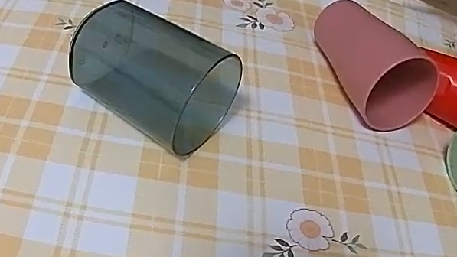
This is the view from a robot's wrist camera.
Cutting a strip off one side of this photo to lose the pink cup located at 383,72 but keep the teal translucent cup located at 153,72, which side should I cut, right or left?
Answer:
right
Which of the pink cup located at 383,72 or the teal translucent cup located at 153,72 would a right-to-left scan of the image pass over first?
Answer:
the pink cup
